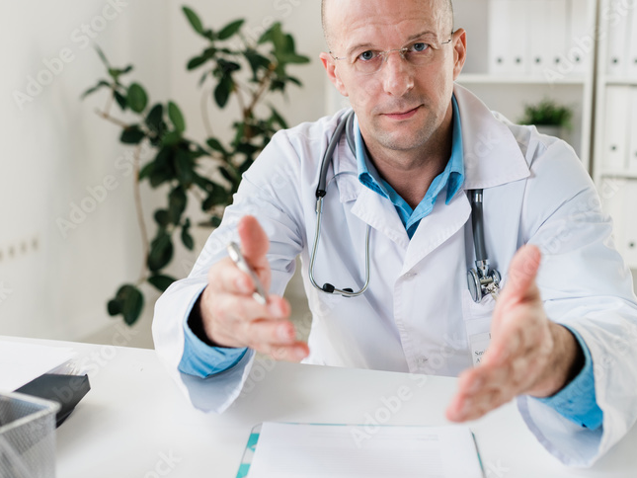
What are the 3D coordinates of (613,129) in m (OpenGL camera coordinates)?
(1.16, 0.43, -2.84)

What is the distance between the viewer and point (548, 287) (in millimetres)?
1165

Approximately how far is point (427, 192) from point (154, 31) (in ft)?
8.10

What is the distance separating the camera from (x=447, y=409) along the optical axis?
69 centimetres

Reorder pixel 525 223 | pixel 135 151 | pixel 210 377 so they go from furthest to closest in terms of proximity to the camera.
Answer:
pixel 135 151 → pixel 525 223 → pixel 210 377

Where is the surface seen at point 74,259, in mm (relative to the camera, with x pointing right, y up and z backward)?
(-1004, -82, -3027)

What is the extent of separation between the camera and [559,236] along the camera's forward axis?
4.01 ft

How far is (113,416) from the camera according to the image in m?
1.00

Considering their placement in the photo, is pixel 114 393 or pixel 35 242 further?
pixel 35 242

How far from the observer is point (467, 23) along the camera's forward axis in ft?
10.1

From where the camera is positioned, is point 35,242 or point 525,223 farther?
point 35,242

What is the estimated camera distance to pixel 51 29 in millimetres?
2741

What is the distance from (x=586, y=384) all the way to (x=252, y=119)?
2449mm

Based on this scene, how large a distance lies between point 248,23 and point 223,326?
278 centimetres

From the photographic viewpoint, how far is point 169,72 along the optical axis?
359 cm

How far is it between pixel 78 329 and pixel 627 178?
7.74 ft

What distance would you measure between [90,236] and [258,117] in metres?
0.99

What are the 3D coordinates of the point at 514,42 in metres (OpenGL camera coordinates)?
(0.77, 0.77, -2.85)

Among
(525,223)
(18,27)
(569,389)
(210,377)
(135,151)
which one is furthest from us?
(135,151)

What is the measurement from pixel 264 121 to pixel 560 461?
233 cm

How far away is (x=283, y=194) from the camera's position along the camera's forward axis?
56.5 inches

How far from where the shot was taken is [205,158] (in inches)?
144
